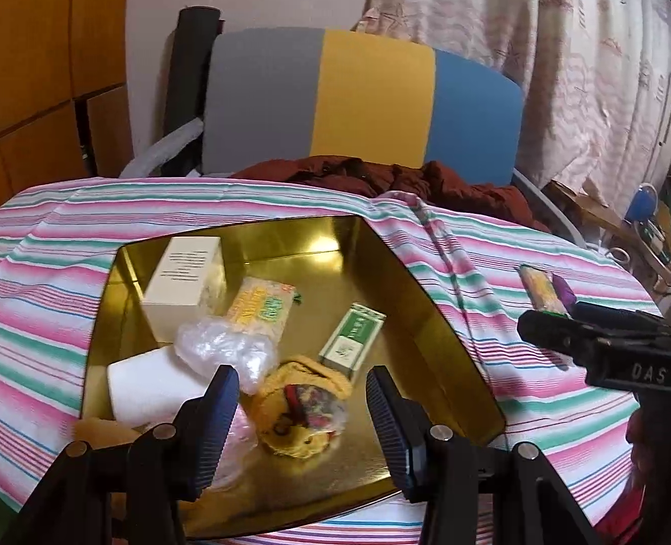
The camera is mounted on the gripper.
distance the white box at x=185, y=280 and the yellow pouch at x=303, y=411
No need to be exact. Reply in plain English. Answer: Straight-line distance, the white box at x=185, y=280 to the yellow pouch at x=303, y=411: 150 mm.
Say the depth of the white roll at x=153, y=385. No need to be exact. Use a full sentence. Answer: The distance between the lens and the white roll at x=153, y=385 is 187 mm.
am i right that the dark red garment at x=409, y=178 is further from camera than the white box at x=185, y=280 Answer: Yes
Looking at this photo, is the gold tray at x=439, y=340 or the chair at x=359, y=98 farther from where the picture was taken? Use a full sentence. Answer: Between the chair at x=359, y=98 and the gold tray at x=439, y=340, the one that lies farther from the camera is the chair.
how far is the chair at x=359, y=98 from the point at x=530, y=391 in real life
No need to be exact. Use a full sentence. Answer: The distance from the point at x=530, y=391 to the chair at x=359, y=98 is 921 mm.
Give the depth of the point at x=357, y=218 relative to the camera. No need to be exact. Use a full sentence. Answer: The camera is separated from the point at x=357, y=218 by 350 mm.
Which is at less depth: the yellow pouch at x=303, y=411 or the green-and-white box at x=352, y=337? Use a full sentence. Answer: From the camera's viewpoint, the closer of the yellow pouch at x=303, y=411 and the green-and-white box at x=352, y=337 is the yellow pouch.
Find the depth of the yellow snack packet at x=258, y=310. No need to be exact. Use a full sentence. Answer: Measured from the camera, the yellow snack packet at x=258, y=310 is 253 mm away.
